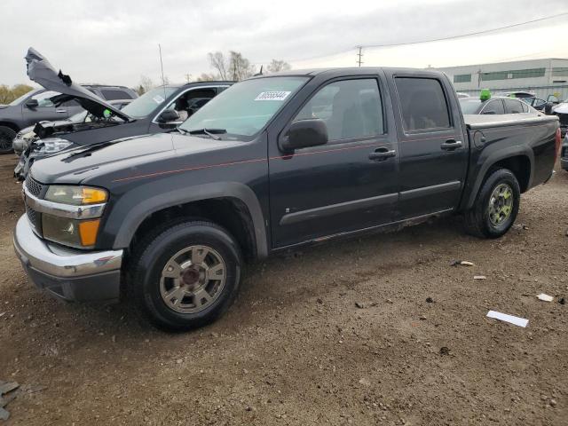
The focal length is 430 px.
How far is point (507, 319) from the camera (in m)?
3.232
